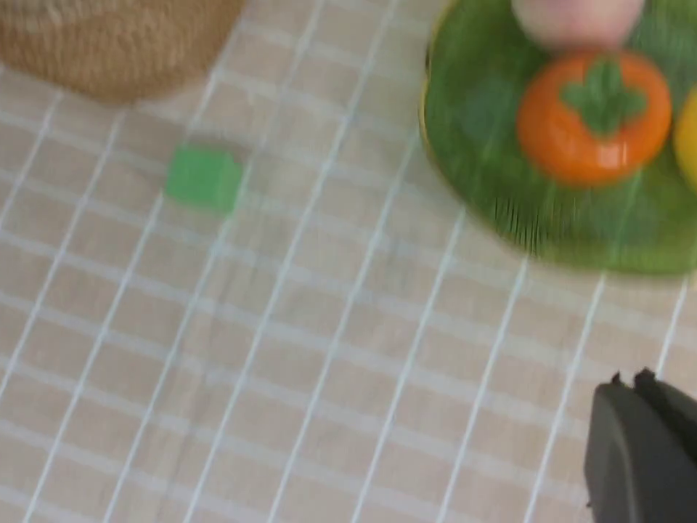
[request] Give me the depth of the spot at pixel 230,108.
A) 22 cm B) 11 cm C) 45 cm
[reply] C) 45 cm
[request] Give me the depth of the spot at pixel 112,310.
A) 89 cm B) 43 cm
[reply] B) 43 cm
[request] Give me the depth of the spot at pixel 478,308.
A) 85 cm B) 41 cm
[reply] B) 41 cm
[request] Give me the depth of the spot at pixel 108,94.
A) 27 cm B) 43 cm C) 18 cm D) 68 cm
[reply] B) 43 cm
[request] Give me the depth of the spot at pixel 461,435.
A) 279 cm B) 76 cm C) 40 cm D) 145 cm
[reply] C) 40 cm
